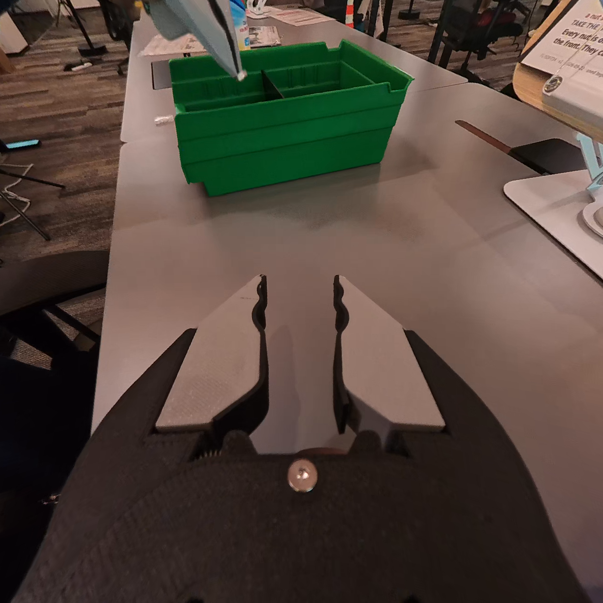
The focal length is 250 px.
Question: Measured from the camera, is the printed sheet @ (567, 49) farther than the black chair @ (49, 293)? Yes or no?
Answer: No

